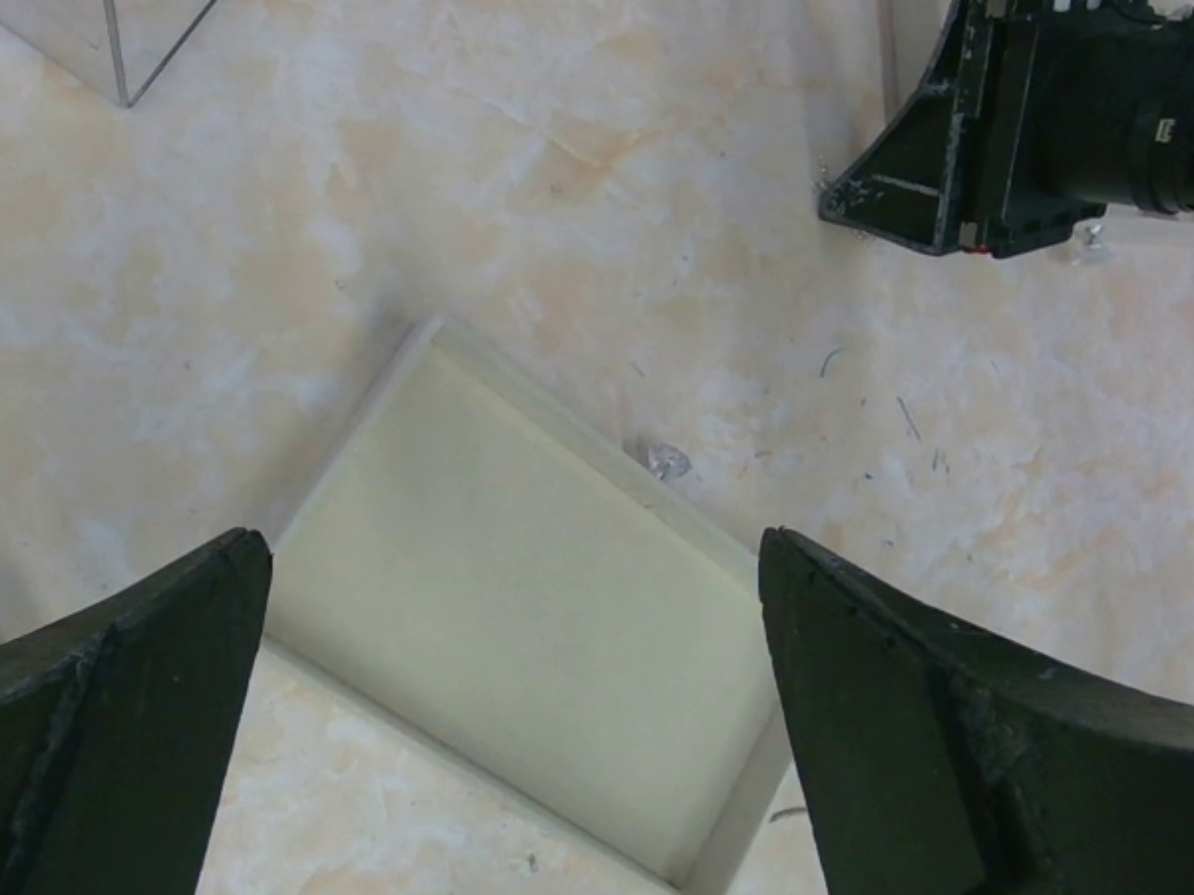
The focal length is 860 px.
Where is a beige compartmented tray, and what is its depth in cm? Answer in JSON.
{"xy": [516, 599], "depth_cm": 33.9}
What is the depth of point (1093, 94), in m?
0.281
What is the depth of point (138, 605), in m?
0.104
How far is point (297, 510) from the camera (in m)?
0.310
